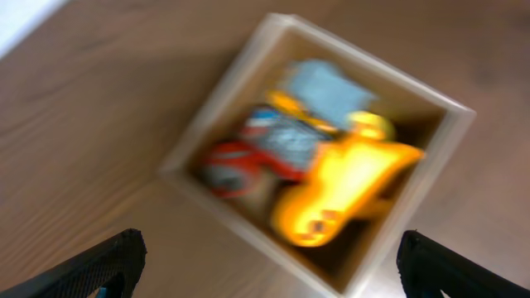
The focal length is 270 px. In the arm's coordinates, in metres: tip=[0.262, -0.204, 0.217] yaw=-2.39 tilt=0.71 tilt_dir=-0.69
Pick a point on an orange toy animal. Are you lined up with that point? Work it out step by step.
Orange toy animal: pixel (359, 161)
Where the gripper would land if it went straight down: (286, 227)
Offset right in the image ≈ 0.068 m
Offset up in the image ≈ 0.058 m
Image right, in the arm's axes = (cos(yaw), sin(yaw)) = (cos(-2.39), sin(-2.39)) = (-0.731, -0.683)
Image up, in the arm's axes = (-sin(yaw), cos(yaw)) = (0.683, -0.731)
Move = offset right × image right + offset up × image up = 0.068 × (-0.731, -0.683) + 0.058 × (0.683, -0.731) = (-0.010, -0.089) m
New position = tip + move = (0.262, -0.204) + (-0.010, -0.089) = (0.252, -0.293) m
Distance to move = √((-0.010)² + (-0.089)²) = 0.090 m
Lined up (within 0.02 m)? 0.090 ≥ 0.02, so no
